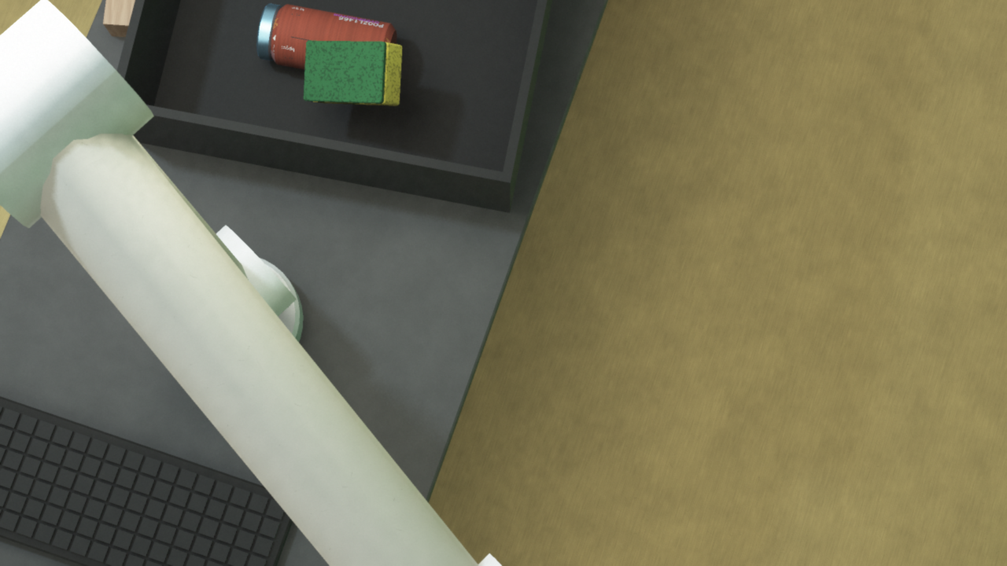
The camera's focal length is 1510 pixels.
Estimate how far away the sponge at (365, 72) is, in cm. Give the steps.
Physical size ≈ 9.9 cm
Opposite edges: (304, 70), (400, 74)
Apparent size = √((400 - 304)² + (74 - 70)²) = 96 px
Distance = focal length × physical size / apparent size = 1510 × 9.9 / 96 = 155.7 cm
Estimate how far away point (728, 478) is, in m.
2.176
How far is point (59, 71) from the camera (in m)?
0.913
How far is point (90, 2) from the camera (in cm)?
231.9
